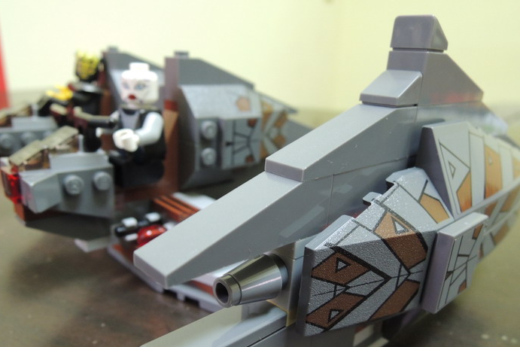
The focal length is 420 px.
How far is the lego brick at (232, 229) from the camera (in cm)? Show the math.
Opposite edges: (133, 263), (331, 182)
True span ≈ 3.2 cm
Span in pixels = √((331 - 133)² + (263 - 182)²) = 214 px
Depth = focal length · true span / span in pixels = 420 · 3.2 / 214 = 6.3 cm
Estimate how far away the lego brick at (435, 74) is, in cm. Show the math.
Opposite edges: (389, 51), (481, 100)
True span ≈ 2.2 cm
Span in pixels = √((481 - 389)² + (100 - 51)²) = 104 px
Depth = focal length · true span / span in pixels = 420 · 2.2 / 104 = 8.9 cm
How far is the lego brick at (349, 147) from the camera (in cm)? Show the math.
Opposite edges: (266, 159), (414, 124)
True span ≈ 2.7 cm
Span in pixels = √((414 - 266)² + (159 - 124)²) = 152 px
Depth = focal length · true span / span in pixels = 420 · 2.7 / 152 = 7.5 cm
